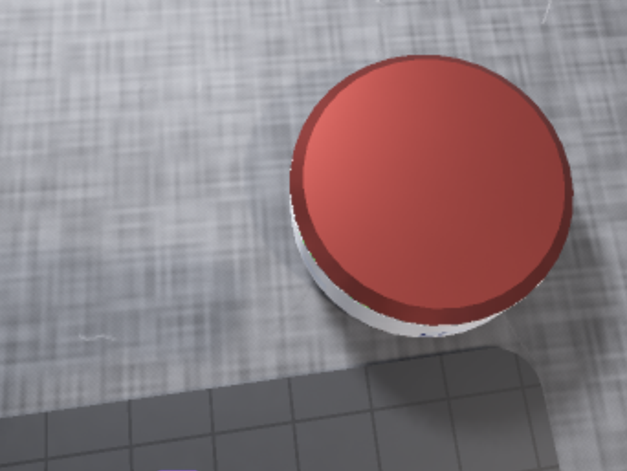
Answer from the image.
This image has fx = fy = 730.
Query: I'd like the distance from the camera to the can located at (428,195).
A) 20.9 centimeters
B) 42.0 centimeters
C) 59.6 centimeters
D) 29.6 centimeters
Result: A
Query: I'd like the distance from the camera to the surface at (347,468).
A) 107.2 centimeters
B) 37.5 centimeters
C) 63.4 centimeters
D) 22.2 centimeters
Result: D
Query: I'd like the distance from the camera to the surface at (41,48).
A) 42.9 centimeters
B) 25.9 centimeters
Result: B
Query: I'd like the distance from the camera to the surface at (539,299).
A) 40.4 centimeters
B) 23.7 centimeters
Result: B
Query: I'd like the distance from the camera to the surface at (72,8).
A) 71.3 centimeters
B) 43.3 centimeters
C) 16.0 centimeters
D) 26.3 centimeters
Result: D
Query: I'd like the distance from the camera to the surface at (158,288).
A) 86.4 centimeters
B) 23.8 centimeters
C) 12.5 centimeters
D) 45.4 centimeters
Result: B
